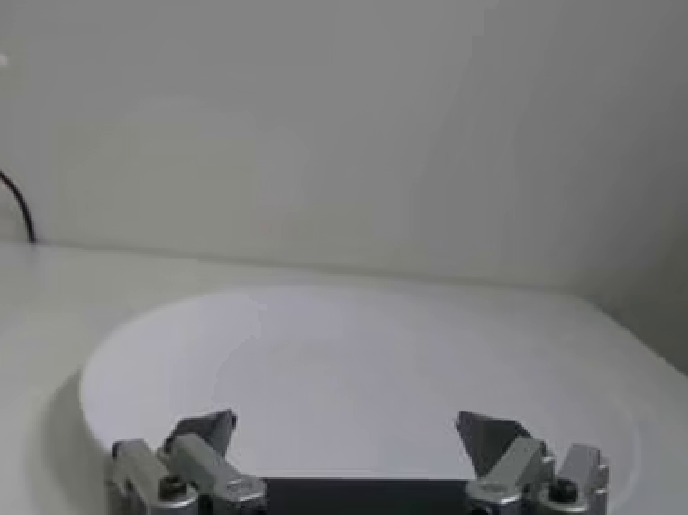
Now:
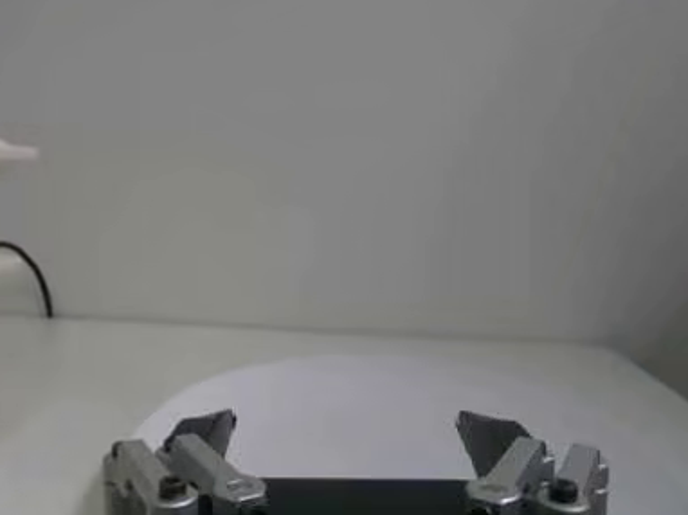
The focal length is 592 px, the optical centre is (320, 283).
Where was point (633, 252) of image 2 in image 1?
[610, 202]
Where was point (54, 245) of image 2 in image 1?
[36, 170]
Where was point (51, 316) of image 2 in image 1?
[33, 241]
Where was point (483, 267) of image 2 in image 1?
[462, 210]
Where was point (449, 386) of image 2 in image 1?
[415, 318]
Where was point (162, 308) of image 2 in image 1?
[143, 238]
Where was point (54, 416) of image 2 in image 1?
[30, 331]
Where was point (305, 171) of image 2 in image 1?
[289, 105]
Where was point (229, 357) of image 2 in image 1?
[206, 286]
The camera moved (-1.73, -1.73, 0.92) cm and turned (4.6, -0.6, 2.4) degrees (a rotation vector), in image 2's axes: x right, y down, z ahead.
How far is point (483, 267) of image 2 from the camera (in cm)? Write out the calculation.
Match in image 1: (462, 210)
Lens distortion: small
With the camera's turn undone = (462, 210) rotated by (-4.6, 0.6, -2.4) degrees = (465, 252)
Parallax in x = 465 - 483 = -18 px
Pixels from centre = 465 - 320 = 145 px
Depth = (focal length · move right - pixels from centre · move ahead) / parallax = (592 · (-1.73) - 145 · 0.92) / (-18) = (-1024.16 - 133.4) / (-18) = -1157.56 / (-18) = 64.3 cm
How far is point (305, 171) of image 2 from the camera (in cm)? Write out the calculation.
Match in image 1: (289, 105)
Lens distortion: small
With the camera's turn undone = (289, 105) rotated by (-4.6, 0.6, -2.4) degrees = (289, 157)
Parallax in x = 289 - 305 = -16 px
Pixels from centre = 289 - 320 = -31 px
Depth = (focal length · move right - pixels from centre · move ahead) / parallax = (592 · (-1.73) - (-31) · 0.92) / (-16) = (-1024.16 - (-28.52)) / (-16) = -995.64 / (-16) = 62.2 cm
